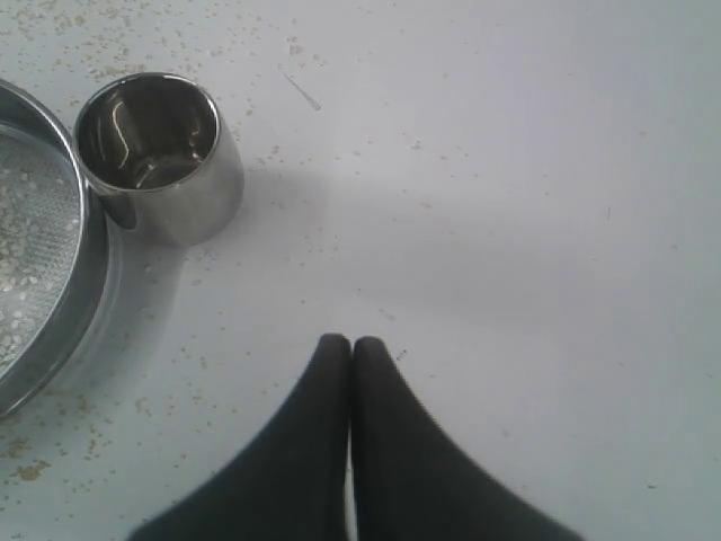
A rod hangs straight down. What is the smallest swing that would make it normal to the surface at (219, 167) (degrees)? Roughly 87 degrees
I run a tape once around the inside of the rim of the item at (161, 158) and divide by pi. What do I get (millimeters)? Roughly 67 mm
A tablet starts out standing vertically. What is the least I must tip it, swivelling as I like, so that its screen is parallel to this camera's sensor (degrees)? Roughly 67 degrees
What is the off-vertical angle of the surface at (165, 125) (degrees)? Roughly 6 degrees
